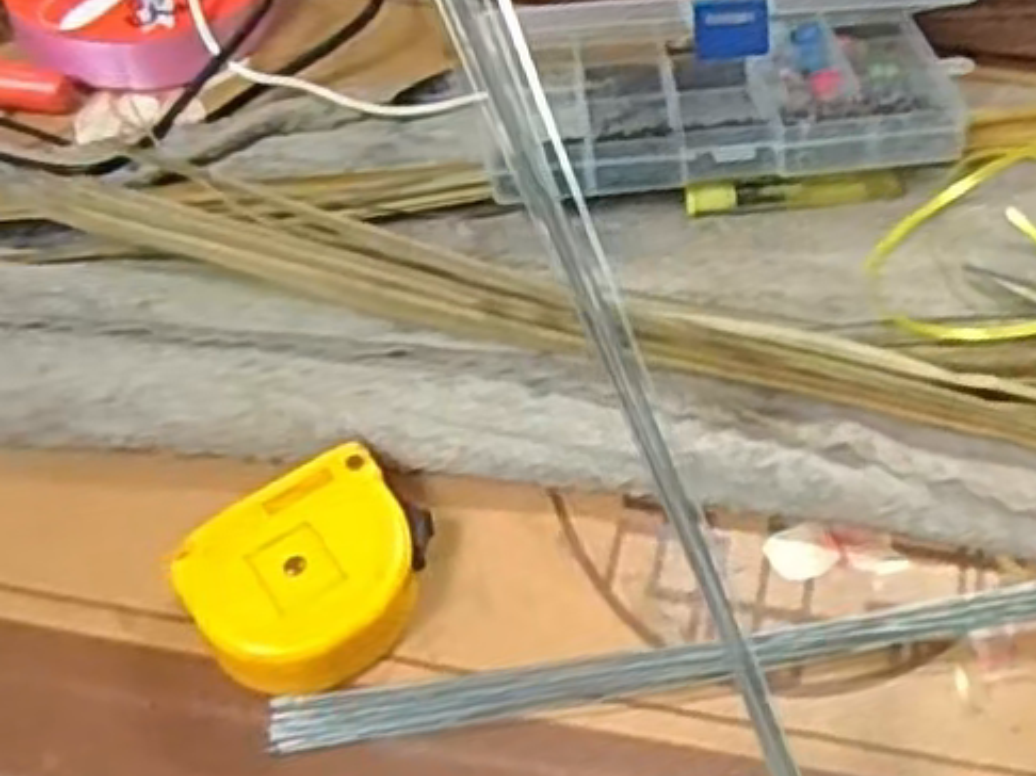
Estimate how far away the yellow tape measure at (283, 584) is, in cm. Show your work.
Edge pixels: (210, 651), (430, 513)
Physical size ≈ 7.1 cm
Apparent size = √((430 - 210)² + (651 - 513)²) = 260 px
Focal length ≈ 1290 px
Distance from the camera = focal length · physical size / apparent size = 1290 · 7.1 / 260 = 35.2 cm
